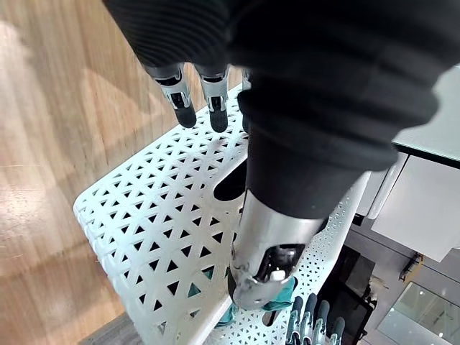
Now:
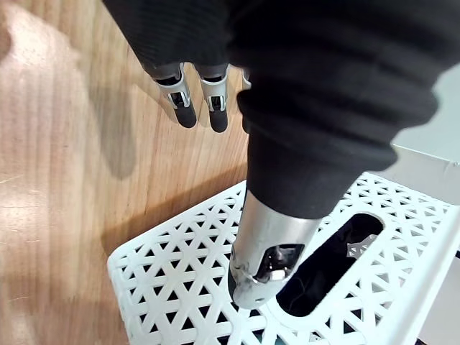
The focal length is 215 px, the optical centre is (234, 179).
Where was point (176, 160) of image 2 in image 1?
[125, 104]
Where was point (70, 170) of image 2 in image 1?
[8, 128]
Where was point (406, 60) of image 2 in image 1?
on the gripper
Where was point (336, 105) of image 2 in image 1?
on the gripper
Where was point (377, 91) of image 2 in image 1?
on the gripper
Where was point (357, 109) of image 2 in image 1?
on the gripper
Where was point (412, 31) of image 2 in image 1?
on the gripper
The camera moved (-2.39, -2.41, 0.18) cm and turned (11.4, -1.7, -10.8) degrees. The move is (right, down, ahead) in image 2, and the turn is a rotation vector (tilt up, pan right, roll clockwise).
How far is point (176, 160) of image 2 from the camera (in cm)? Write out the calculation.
In image 1: (125, 104)
Lens distortion: small
Without the rotation = (125, 104) rotated by (-11.4, 1.7, 10.8) degrees = (150, 133)
Disparity in y = 133 - 160 = -27 px
Pixels from centre = 133 - 179 = -46 px
Depth = (focal length × move down - pixels from centre × move ahead) / disparity = (215 × (-2.41) - (-46) × 0.18) / (-27) = (-518.15 - (-8.28)) / (-27) = -509.87 / (-27) = 18.9 cm
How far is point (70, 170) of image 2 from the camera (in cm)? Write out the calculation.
In image 1: (8, 128)
Lens distortion: small
Without the rotation = (8, 128) rotated by (-11.4, 1.7, 10.8) degrees = (39, 135)
Disparity in y = 135 - 170 = -35 px
Pixels from centre = 135 - 179 = -44 px
Depth = (focal length × move down - pixels from centre × move ahead) / disparity = (215 × (-2.41) - (-44) × 0.18) / (-35) = (-518.15 - (-7.92)) / (-35) = -510.23 / (-35) = 14.6 cm
